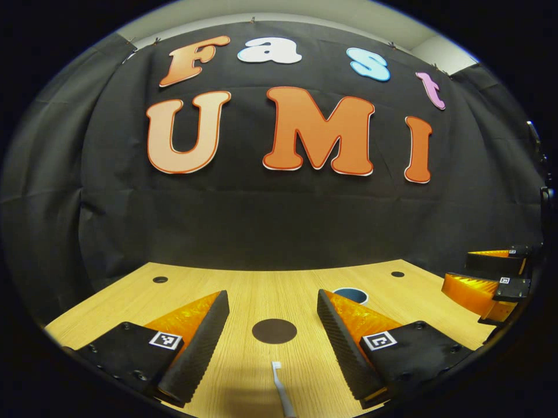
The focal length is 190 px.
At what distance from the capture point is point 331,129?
0.54 meters

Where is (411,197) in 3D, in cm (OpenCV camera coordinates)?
(53.1, -5.6, 61.0)

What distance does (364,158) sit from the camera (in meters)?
0.57

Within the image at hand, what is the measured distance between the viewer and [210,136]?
1.701ft

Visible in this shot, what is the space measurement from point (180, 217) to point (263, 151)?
367 millimetres

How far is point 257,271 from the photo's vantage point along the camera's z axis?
1.986 feet

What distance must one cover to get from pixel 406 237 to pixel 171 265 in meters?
0.94

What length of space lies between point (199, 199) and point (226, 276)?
29.9 cm

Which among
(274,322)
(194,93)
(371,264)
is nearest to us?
(274,322)

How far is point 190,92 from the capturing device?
0.49 m

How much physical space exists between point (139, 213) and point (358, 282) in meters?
0.81

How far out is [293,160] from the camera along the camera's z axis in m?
0.55

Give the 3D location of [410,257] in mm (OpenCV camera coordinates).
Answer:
(581, 234, 642)

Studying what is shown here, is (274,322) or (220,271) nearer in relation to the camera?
(274,322)

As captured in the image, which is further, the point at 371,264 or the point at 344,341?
the point at 371,264

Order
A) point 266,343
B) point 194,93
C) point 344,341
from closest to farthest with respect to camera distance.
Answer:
point 344,341 < point 266,343 < point 194,93

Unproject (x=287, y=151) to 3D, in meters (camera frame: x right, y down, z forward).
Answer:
(0.027, -0.201, 0.545)

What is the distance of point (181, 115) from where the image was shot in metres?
0.50

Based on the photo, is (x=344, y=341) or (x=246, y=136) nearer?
(x=344, y=341)

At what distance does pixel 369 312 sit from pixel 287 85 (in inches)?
27.36

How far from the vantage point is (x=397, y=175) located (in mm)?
590

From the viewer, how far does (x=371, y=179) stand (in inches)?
23.53

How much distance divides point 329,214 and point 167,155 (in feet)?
1.94
